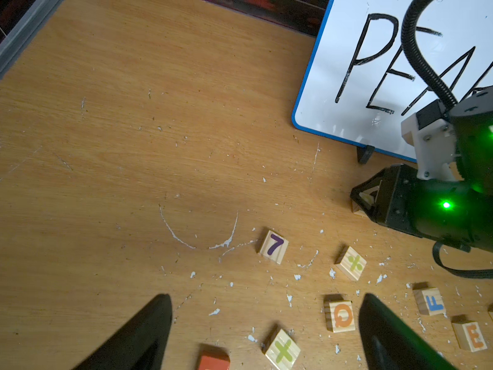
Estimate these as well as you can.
Which way, and how far, should the hand shift sideways to be centered on the orange-lettered block seen at (470, 338)? (Unit: cm)
Right by 29.7 cm.
For alignment with the blue-framed whiteboard reading PEAR, how much vertical motion in the tool frame does the gripper need? (Unit: cm)
Up by 12.3 cm.
From the camera's perspective on the wrist, up or down to point at the orange-lettered block seen at (470, 338)?
Down.
how far ahead along the gripper direction is the blue-framed whiteboard reading PEAR
(Unit: cm)
25.1 cm.
What advance is still needed to bring the fingertips level with the orange-lettered block seen at (470, 338)? (Unit: cm)
10.4 cm.
Is the blue-framed whiteboard reading PEAR positioned to the left or right of the gripper in this frame?
Right.
